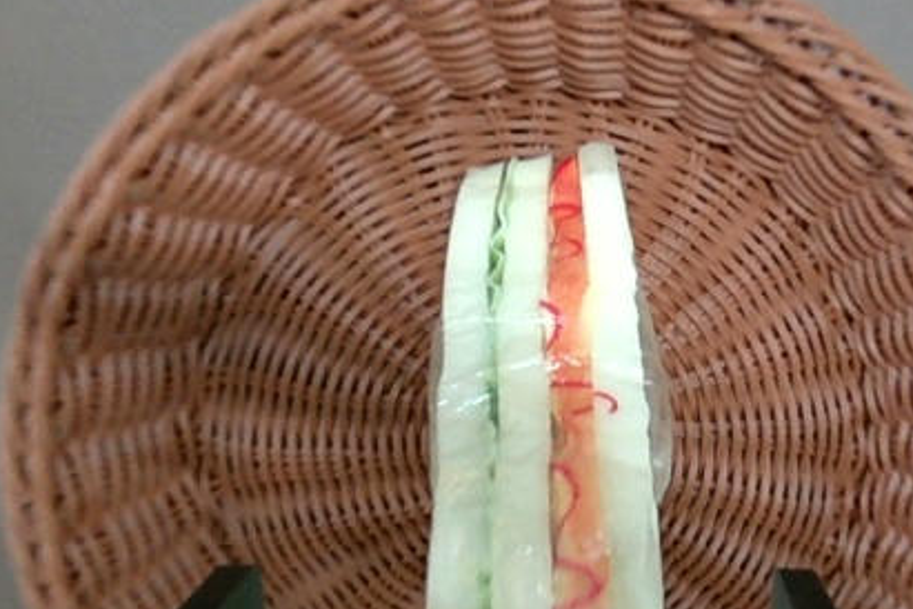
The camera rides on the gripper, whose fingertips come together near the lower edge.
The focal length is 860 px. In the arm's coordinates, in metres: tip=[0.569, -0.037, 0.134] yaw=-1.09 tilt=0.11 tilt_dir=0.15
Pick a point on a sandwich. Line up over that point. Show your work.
Sandwich: pixel (543, 452)
Where the gripper would land: (526, 561)
Error right in the picture ≈ 0.004 m
Error up in the picture ≈ 0.018 m
Picture right, in the arm's axes = (cos(yaw), sin(yaw)) = (cos(-1.09), sin(-1.09)) = (0.462, -0.887)
Picture up, in the arm's axes = (-sin(yaw), cos(yaw)) = (0.887, 0.462)
Move = error right × picture right + error up × picture up = 0.004 × (0.462, -0.887) + 0.018 × (0.887, 0.462) = (0.018, 0.005) m
Goal = tip + move = (0.569, -0.037) + (0.018, 0.005) = (0.587, -0.032) m
Length of the move = √(0.018² + 0.005²) = 0.019 m
Already lined up (within 0.02 m)? 0.019 < 0.02, so yes
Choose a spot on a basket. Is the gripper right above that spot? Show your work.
Basket: pixel (229, 338)
Where the gripper would land: (526, 561)
Error right in the picture ≈ -0.099 m
Error up in the picture ≈ 0.036 m
Picture right, in the arm's axes = (cos(yaw), sin(yaw)) = (cos(-1.09), sin(-1.09)) = (0.462, -0.887)
Picture up, in the arm's axes = (-sin(yaw), cos(yaw)) = (0.887, 0.462)
Move = error right × picture right + error up × picture up = -0.099 × (0.462, -0.887) + 0.036 × (0.887, 0.462) = (-0.014, 0.104) m
Goal = tip + move = (0.569, -0.037) + (-0.014, 0.104) = (0.555, 0.067) m
Length of the move = √((-0.014)² + 0.104²) = 0.105 m
Lined up (within 0.02 m)? 0.105 ≥ 0.02, so no
